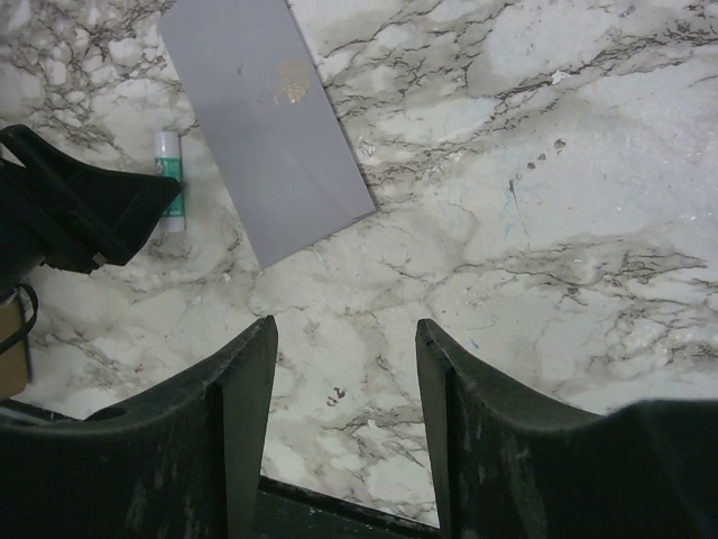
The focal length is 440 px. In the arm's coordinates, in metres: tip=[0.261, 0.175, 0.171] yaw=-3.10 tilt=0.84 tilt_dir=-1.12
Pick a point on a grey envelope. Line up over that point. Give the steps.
Grey envelope: pixel (238, 51)
Going straight down, the gripper lands at: (451, 275)
Offset right in the picture ~ -0.160 m
Offset up in the picture ~ 0.165 m
Picture right, in the arm's axes = (cos(yaw), sin(yaw)) = (cos(-3.10), sin(-3.10)) = (-0.999, -0.042)
Picture up, in the arm's axes = (-sin(yaw), cos(yaw)) = (0.042, -0.999)
Move = offset right * picture right + offset up * picture up = -0.160 * (-0.999, -0.042) + 0.165 * (0.042, -0.999) = (0.167, -0.158) m
Target = tip + move = (0.261, 0.175) + (0.167, -0.158) = (0.428, 0.017) m
Distance to move = sqrt(0.167**2 + (-0.158)**2) = 0.230 m
Lined up before the move (within 0.02 m)? 0.230 >= 0.02, so no
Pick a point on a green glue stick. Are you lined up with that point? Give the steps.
Green glue stick: pixel (168, 156)
Going straight down, the gripper lands at: (451, 275)
Offset right in the picture ~ -0.232 m
Offset up in the picture ~ 0.092 m
Picture right, in the arm's axes = (cos(yaw), sin(yaw)) = (cos(-3.10), sin(-3.10)) = (-0.999, -0.042)
Picture up, in the arm's axes = (-sin(yaw), cos(yaw)) = (0.042, -0.999)
Move = offset right * picture right + offset up * picture up = -0.232 * (-0.999, -0.042) + 0.092 * (0.042, -0.999) = (0.236, -0.082) m
Target = tip + move = (0.261, 0.175) + (0.236, -0.082) = (0.497, 0.093) m
Distance to move = sqrt(0.236**2 + (-0.082)**2) = 0.250 m
Lined up (within 0.02 m)? 0.250 >= 0.02, so no
